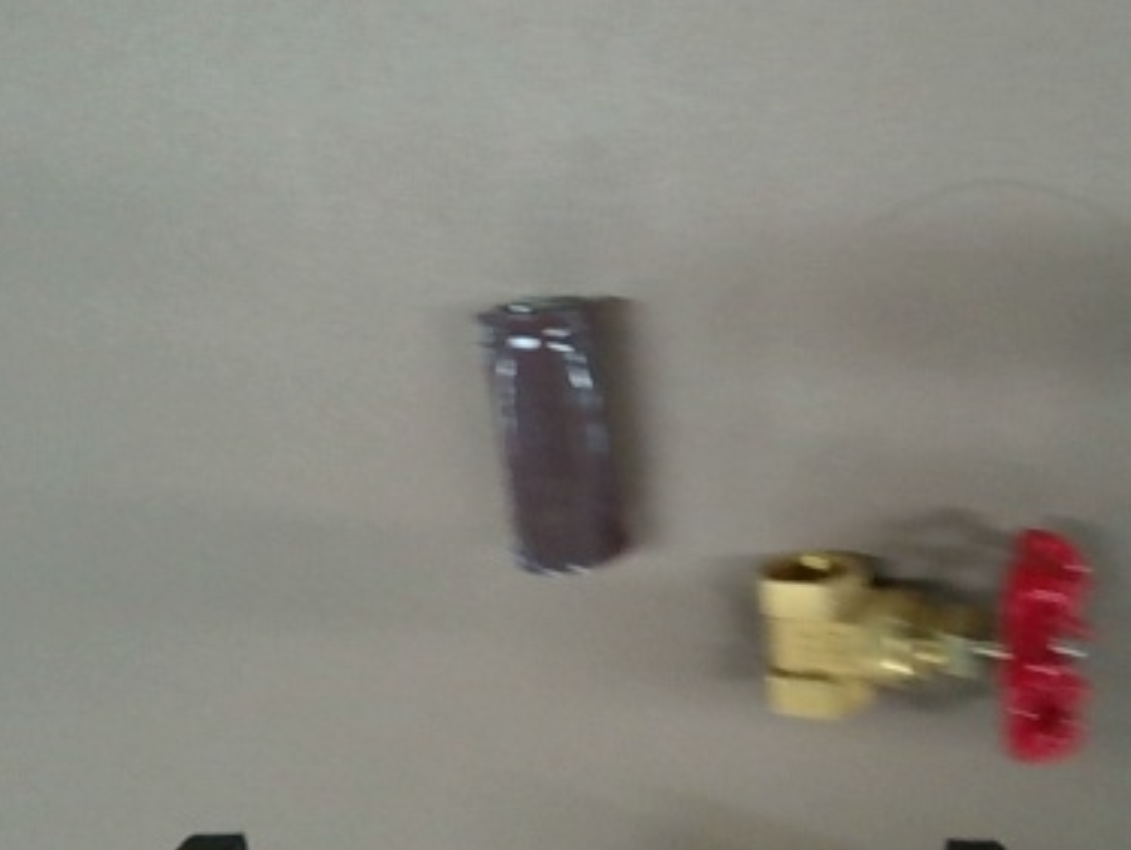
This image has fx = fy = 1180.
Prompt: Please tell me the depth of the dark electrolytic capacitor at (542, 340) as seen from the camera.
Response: 26.4 centimetres

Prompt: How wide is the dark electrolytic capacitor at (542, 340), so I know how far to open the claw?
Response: 2.5 centimetres

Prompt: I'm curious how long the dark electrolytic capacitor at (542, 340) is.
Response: 6.2 centimetres

